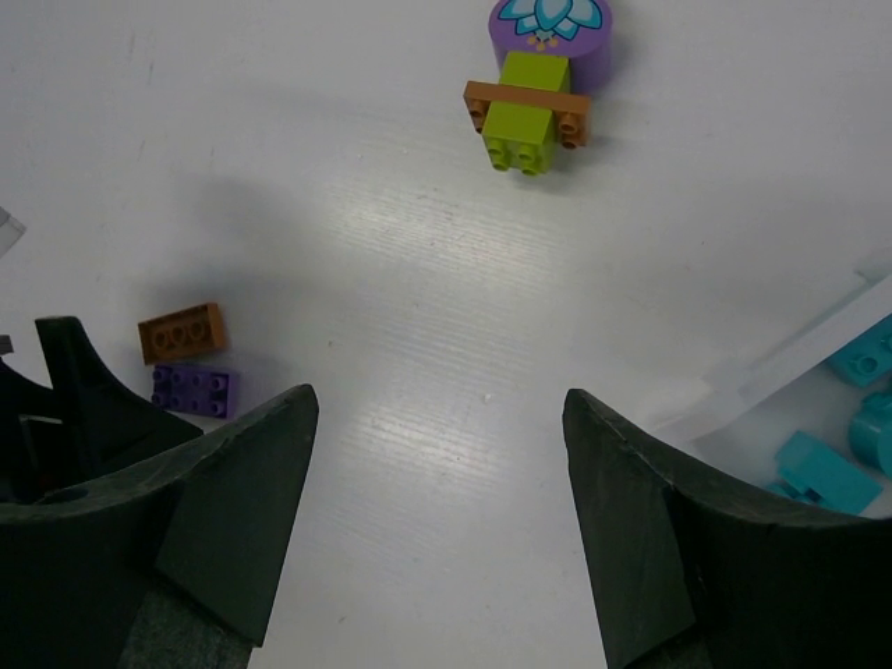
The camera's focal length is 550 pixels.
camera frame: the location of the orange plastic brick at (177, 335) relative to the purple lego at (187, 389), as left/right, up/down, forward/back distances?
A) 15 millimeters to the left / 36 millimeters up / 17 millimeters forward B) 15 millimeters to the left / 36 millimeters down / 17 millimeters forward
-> A
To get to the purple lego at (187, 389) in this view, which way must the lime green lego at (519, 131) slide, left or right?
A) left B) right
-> A
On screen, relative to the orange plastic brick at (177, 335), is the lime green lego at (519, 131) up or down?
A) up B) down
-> A
